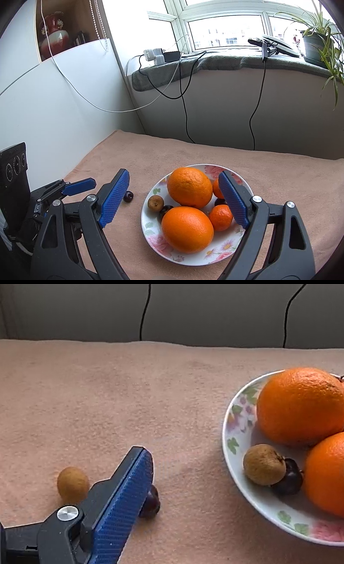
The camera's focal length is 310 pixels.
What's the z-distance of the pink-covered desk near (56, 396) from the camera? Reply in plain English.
Close to 11.3 inches.
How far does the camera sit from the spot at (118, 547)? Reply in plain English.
About 3.6 inches.
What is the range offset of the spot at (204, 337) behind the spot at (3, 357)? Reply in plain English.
The spot at (204, 337) is 6.6 inches farther back.
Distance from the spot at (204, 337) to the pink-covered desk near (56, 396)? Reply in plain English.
Looks like 11.4 inches.
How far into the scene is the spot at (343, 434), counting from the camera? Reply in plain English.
I'd say 7.4 inches.
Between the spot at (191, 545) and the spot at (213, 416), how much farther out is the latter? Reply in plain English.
Around 3.0 inches deeper.
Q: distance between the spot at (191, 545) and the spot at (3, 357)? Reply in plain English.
The distance is about 11.4 inches.
